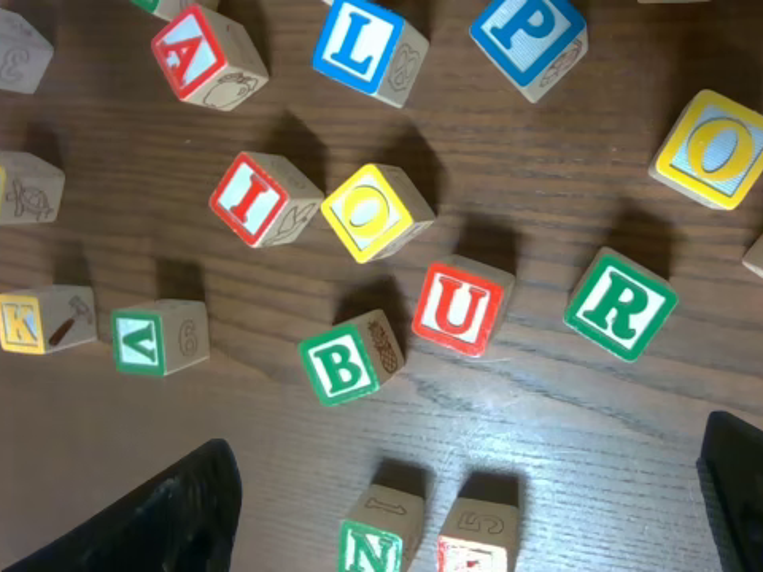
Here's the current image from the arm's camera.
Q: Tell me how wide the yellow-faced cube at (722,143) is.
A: 0.031 m
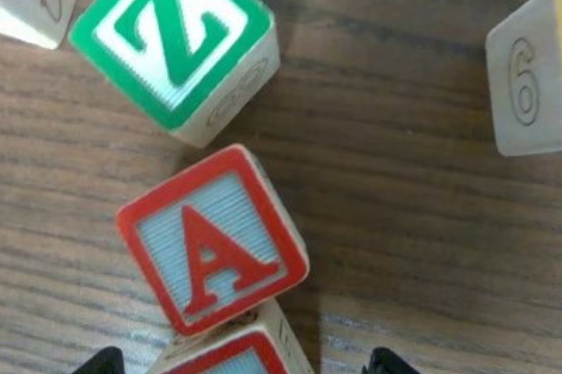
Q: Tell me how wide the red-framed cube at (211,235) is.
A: 0.030 m
